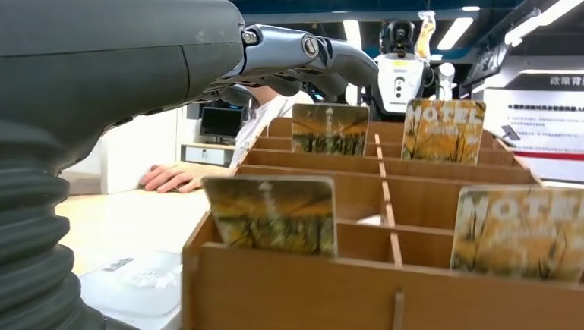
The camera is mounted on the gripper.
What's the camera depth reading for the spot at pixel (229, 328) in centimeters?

15.4 cm.

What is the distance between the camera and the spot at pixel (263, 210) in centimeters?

13.6 cm.

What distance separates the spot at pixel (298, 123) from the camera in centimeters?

23.0 cm.

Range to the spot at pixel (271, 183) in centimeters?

12.5 cm.

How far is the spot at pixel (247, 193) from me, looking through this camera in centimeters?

13.0 cm.

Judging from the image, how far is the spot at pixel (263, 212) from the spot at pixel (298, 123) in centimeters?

10.7 cm.

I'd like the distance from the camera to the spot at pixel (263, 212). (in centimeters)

13.6 cm.

